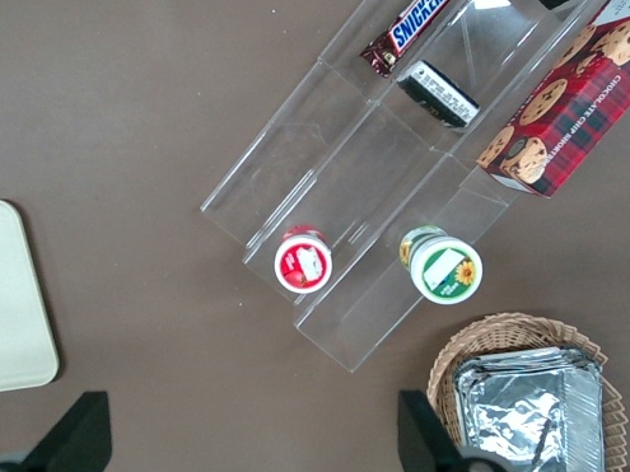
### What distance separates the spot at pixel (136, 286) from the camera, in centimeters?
It's about 63.0 cm away.

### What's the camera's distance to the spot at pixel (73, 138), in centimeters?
The spot at pixel (73, 138) sits about 58.9 cm away.

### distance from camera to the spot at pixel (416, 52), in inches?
Roughly 18.7 in from the viewpoint.

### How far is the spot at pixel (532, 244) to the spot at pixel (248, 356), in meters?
It's about 0.375 m.

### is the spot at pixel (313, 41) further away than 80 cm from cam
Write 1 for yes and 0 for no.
0

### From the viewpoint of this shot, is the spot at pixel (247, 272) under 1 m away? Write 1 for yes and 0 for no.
1

